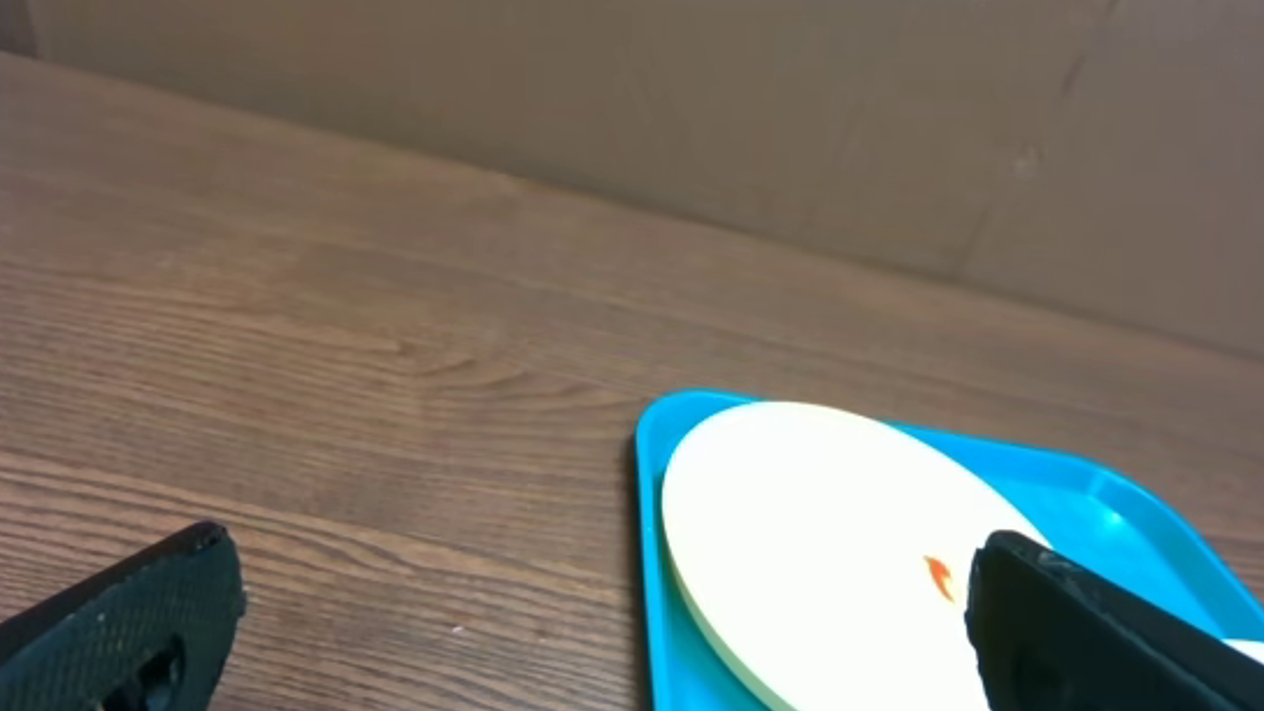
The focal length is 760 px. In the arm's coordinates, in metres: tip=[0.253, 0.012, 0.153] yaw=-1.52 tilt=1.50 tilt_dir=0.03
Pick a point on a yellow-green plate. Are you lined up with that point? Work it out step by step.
Yellow-green plate: pixel (835, 516)
Spot straight below the gripper: below the image
Error right in the image ≈ 0.152 m
Error up in the image ≈ 0.185 m
Image right, in the arm's axes = (cos(yaw), sin(yaw)) = (cos(-1.52), sin(-1.52)) = (0.051, -0.999)
Image up, in the arm's axes = (-sin(yaw), cos(yaw)) = (0.999, 0.051)
Move = error right × image right + error up × image up = 0.152 × (0.051, -0.999) + 0.185 × (0.999, 0.051) = (0.193, -0.142) m
Goal = tip + move = (0.253, 0.012) + (0.193, -0.142) = (0.446, -0.130) m
Length of the move = √(0.193² + (-0.142)²) = 0.240 m
Lined up (within 0.02 m)? 0.240 ≥ 0.02, so no
